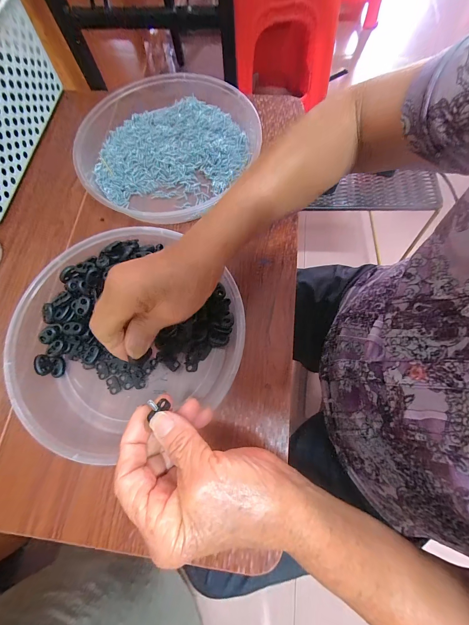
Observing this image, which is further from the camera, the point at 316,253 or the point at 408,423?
the point at 316,253

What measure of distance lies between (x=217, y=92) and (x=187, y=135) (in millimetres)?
78

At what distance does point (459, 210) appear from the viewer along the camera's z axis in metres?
0.189

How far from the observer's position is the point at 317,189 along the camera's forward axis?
25.5 cm

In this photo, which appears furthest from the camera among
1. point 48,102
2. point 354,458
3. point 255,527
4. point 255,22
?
point 255,22

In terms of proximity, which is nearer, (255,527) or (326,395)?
(255,527)

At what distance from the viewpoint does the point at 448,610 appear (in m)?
0.173

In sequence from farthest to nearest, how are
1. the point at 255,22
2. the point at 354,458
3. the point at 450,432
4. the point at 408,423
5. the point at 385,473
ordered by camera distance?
the point at 255,22 → the point at 354,458 → the point at 385,473 → the point at 408,423 → the point at 450,432

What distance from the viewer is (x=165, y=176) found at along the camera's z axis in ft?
1.172

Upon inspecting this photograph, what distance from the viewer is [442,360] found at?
0.205 meters

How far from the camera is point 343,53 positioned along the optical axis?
143.6 centimetres

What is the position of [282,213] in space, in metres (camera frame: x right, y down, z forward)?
(0.046, -0.095, 0.248)

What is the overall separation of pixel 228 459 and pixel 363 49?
7.542ft

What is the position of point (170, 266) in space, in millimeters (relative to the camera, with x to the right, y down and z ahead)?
(-46, -33, 186)

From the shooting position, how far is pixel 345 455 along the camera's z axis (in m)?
0.332

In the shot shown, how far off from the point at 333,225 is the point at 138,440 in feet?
3.205

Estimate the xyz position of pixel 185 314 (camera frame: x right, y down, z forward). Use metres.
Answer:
(-0.037, 0.001, 0.197)

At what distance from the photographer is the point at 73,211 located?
34.1cm

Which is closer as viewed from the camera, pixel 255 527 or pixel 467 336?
pixel 255 527

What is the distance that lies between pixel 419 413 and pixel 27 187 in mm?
539

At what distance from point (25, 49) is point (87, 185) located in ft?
0.738

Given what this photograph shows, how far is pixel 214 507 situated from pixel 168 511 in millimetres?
26

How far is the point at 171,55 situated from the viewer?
1.409m
